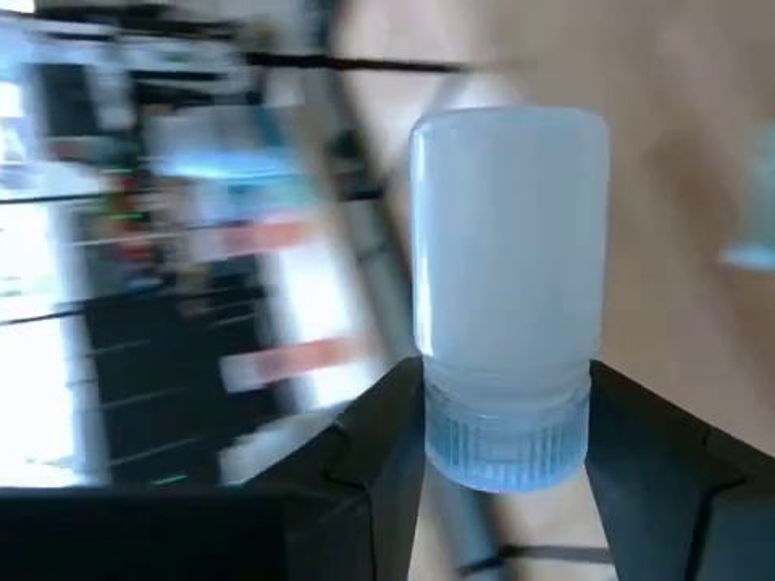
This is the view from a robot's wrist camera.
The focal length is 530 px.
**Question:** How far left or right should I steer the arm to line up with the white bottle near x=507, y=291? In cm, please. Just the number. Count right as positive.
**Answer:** -0.3

